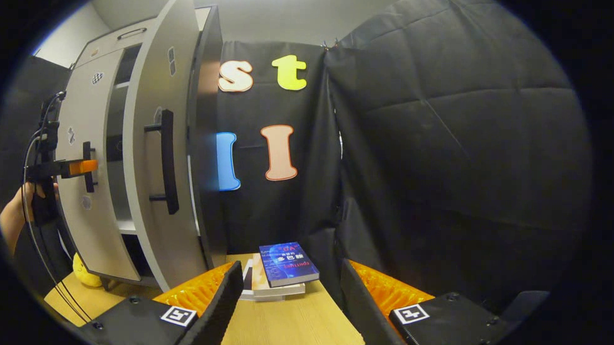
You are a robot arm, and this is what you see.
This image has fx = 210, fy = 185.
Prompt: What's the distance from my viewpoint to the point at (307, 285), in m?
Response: roughly 0.636 metres

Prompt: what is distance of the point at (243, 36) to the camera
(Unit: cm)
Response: roughly 97.7 centimetres

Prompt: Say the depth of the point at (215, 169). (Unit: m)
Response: roughly 0.665 metres

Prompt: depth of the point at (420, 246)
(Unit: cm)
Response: roughly 62.6 centimetres

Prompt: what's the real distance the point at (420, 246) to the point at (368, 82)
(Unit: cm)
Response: roughly 77.4 centimetres

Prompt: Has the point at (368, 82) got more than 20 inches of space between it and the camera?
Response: yes

